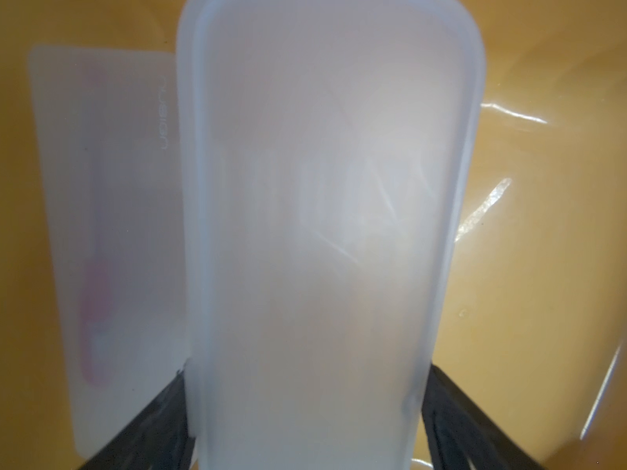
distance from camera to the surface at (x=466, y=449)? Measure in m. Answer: approximately 0.070 metres
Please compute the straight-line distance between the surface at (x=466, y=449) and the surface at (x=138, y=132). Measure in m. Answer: approximately 0.155 metres
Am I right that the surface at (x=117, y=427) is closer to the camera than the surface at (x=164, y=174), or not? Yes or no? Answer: no
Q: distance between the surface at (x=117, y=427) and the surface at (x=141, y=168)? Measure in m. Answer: approximately 0.134 metres
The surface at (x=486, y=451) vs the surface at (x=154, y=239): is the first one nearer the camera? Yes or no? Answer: yes
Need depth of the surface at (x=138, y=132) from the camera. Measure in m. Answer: approximately 0.113 metres
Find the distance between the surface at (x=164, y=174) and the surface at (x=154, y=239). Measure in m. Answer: approximately 0.030 metres
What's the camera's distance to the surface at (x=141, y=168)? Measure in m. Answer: approximately 0.117 metres
